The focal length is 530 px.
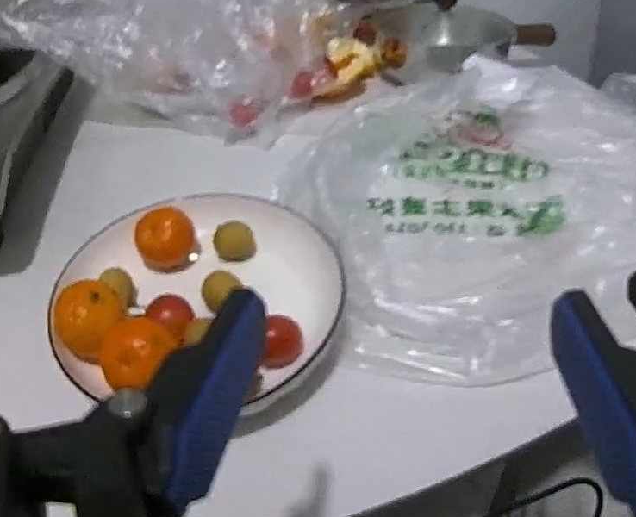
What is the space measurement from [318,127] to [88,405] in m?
0.339

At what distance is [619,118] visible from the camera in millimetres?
378

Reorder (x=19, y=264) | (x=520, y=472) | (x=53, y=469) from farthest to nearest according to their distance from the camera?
(x=520, y=472)
(x=19, y=264)
(x=53, y=469)

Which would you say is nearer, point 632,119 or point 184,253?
point 184,253

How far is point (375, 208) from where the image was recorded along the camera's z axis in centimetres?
39.9

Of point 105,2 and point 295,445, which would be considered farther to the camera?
point 105,2

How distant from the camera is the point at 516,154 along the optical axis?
1.397 feet

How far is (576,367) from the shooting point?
0.100 m

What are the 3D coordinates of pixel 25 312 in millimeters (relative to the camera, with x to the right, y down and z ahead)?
(-204, 45, 327)

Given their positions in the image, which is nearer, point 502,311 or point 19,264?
point 502,311

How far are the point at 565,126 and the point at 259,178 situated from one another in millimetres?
265

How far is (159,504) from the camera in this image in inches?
2.93

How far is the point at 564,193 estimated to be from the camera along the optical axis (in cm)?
38.9

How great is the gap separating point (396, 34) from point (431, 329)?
0.374 m

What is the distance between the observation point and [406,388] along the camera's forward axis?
275 mm

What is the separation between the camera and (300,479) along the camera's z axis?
0.239 m

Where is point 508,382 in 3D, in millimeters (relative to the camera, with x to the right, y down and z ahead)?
(101, 70, 270)

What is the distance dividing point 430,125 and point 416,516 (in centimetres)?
31.9

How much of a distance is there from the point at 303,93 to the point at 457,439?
1.243ft

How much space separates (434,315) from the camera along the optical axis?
28.8 centimetres

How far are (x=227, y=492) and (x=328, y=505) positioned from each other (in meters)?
0.048

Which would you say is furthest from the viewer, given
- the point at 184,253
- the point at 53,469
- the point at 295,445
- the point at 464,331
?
the point at 184,253

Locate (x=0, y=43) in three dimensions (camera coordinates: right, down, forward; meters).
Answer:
(-0.339, -0.199, 0.442)
